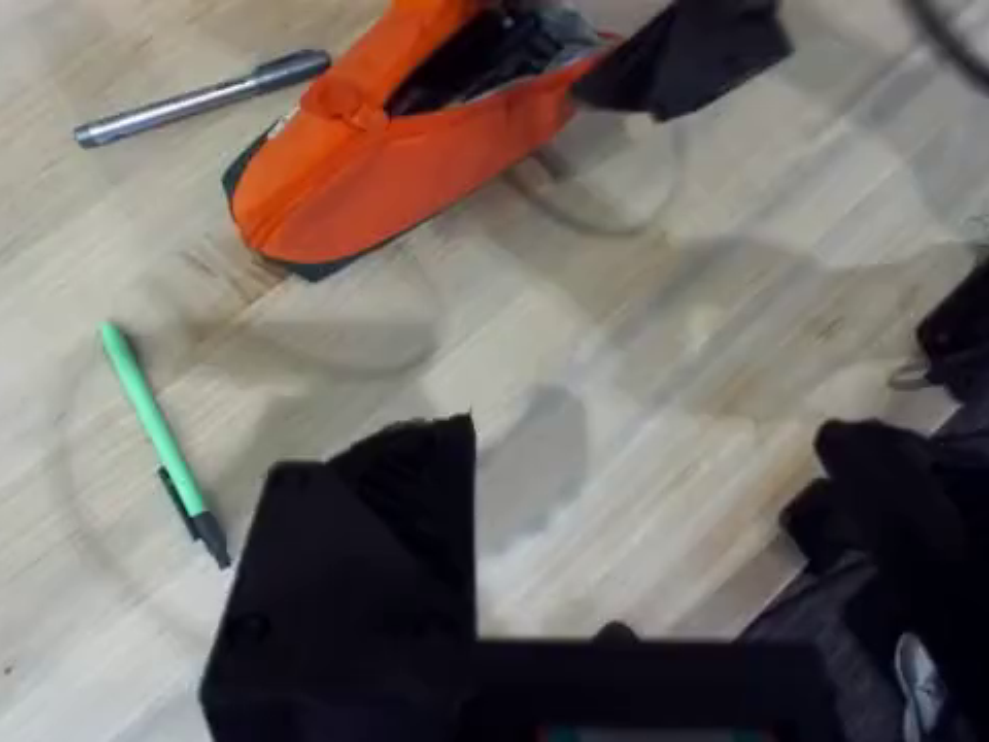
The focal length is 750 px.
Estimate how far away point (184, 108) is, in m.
0.408
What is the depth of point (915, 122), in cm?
54.5
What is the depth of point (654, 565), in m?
0.483
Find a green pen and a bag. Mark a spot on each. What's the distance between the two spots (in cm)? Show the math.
Green pen: pixel (159, 437), depth ≈ 40.0 cm
Bag: pixel (390, 153), depth ≈ 36.5 cm
Gap across the image ≈ 19.0 cm
Depth gap = 40.0 − 36.5 = 3.5 cm
Straight-line distance = √(gap across the image² + depth gap²) = √(19.0² + 3.5²) = 19.3 cm
